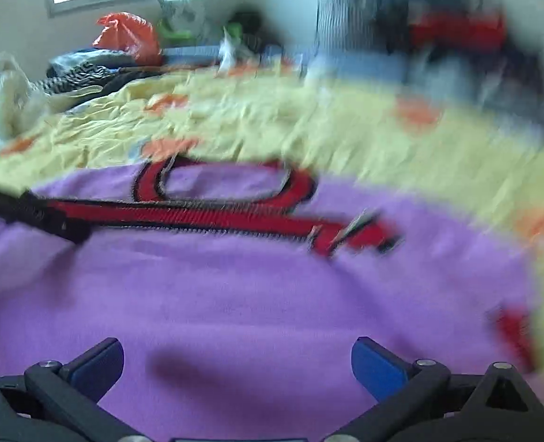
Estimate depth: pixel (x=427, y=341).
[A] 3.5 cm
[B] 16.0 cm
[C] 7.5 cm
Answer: B
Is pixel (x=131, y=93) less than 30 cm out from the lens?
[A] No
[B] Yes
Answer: A
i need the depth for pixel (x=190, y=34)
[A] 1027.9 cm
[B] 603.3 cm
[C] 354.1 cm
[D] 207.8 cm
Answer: D
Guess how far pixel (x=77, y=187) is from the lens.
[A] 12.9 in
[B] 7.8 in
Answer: A
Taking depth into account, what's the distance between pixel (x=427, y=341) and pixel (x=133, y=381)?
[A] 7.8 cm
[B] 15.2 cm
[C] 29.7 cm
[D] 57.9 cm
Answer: B
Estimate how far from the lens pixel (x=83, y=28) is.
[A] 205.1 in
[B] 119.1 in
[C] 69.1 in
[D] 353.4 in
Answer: C
